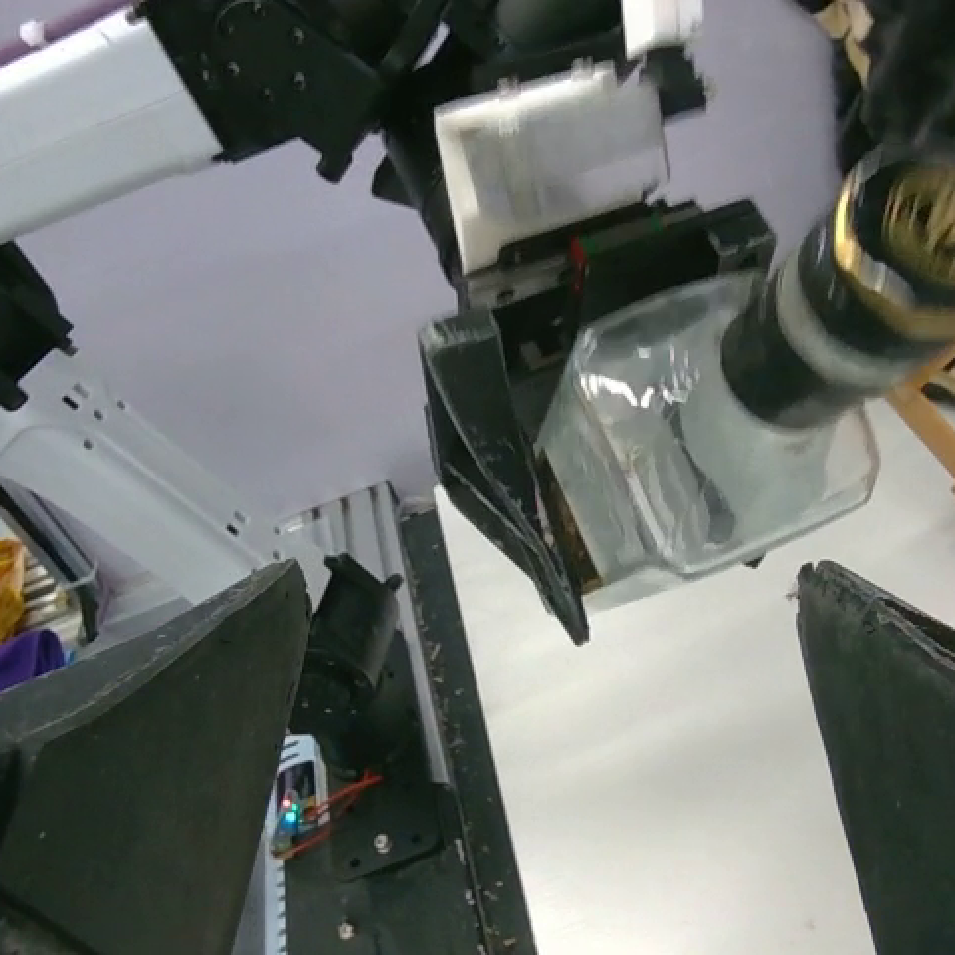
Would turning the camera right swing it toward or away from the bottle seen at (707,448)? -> toward
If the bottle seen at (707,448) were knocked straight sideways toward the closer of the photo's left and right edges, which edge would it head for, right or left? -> right
